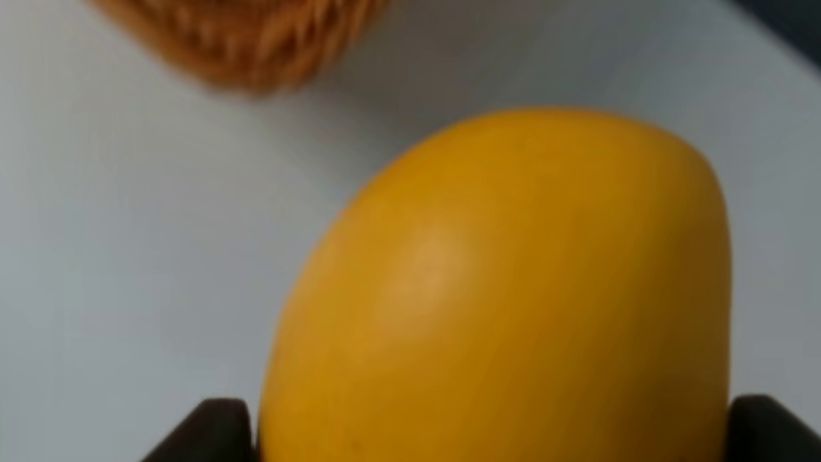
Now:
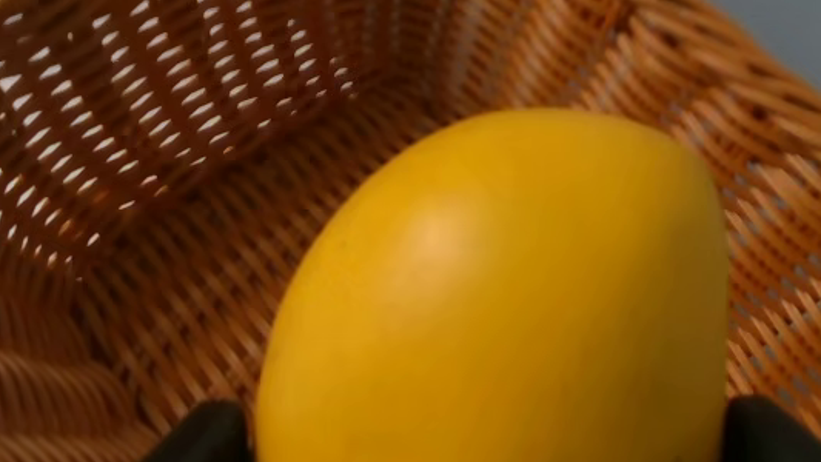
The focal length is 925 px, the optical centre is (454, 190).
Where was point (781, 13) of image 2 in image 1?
out of view
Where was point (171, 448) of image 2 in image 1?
on the gripper
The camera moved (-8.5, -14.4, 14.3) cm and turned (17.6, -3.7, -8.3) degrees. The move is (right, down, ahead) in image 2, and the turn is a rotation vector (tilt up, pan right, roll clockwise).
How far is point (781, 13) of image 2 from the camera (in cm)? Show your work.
Match in image 1: out of view, so can't triangulate
Depth ≈ 49.1 cm
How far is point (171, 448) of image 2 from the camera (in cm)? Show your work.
Match in image 1: it moves with the camera, so can't triangulate
Depth ≈ 11.6 cm
